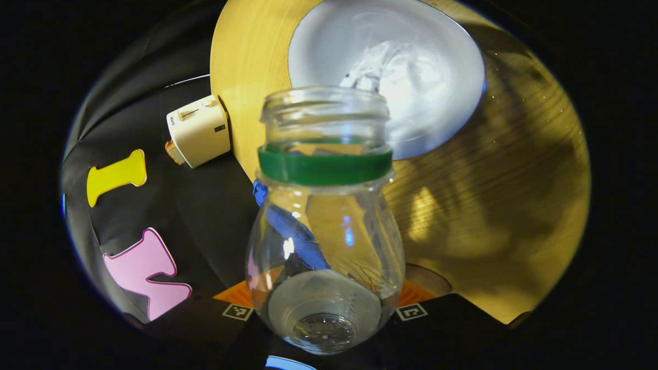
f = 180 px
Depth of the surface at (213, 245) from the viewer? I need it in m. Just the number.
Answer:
0.372
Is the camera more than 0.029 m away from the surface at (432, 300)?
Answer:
yes
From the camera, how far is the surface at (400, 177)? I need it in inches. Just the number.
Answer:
6.2
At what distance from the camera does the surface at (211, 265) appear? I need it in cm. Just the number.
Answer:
33.6
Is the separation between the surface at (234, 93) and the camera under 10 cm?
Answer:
no
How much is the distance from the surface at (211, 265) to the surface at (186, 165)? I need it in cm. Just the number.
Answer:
37.1
